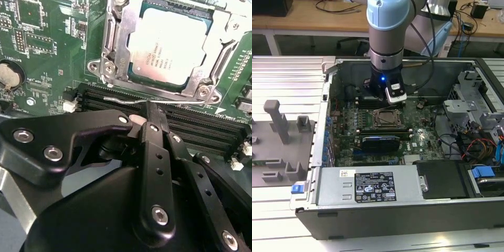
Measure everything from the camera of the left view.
the cpu at (172, 44) breadth (mm) = 50
the cpu at (172, 44) depth (from camera) (mm) = 131
sensor-to-coin battery at (8, 74) distance (mm) = 162
Euclidean the coin battery at (8, 74)–the cpu at (172, 44) (mm) = 128
